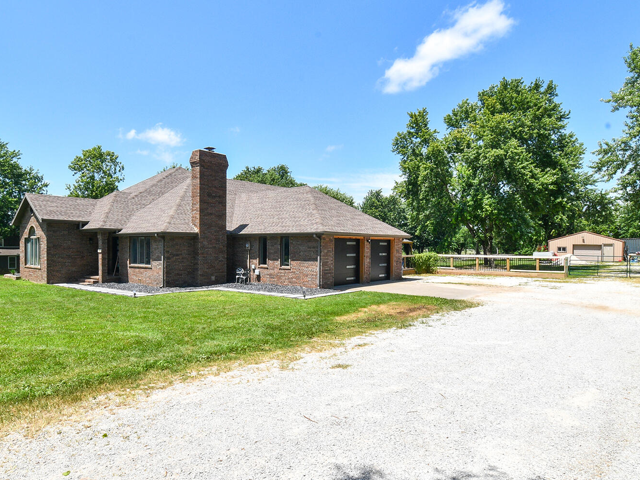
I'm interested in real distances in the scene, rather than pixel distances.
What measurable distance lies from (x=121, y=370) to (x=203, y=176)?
13844 mm

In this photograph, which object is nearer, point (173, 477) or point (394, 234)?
point (173, 477)

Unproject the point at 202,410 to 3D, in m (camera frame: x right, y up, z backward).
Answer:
(-1.60, -2.31, -5.12)

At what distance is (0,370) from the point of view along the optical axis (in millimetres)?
6147

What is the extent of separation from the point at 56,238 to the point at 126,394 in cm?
1923

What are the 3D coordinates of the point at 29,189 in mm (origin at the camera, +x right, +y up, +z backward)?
(-27868, 4858, -34842)

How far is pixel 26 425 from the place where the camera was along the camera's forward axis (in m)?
4.41

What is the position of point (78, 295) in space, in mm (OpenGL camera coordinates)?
(-10244, -2368, -15577)

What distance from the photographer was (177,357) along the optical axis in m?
7.36

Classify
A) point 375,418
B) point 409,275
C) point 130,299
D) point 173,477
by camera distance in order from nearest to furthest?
point 173,477 → point 375,418 → point 130,299 → point 409,275

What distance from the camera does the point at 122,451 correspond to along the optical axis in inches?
156

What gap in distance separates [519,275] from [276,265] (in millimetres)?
17550

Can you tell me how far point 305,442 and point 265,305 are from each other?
9.37m

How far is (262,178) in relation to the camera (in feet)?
185

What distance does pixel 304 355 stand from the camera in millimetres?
7995

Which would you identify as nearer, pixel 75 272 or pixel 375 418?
pixel 375 418

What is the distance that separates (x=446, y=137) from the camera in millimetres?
36154

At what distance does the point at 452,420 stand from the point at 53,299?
1538 centimetres

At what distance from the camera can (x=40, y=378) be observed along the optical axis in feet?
19.3

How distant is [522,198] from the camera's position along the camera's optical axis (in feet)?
114

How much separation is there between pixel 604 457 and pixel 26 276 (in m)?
28.2

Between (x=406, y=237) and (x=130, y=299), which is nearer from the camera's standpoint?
(x=130, y=299)

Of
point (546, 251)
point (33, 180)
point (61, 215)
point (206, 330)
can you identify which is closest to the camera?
point (206, 330)
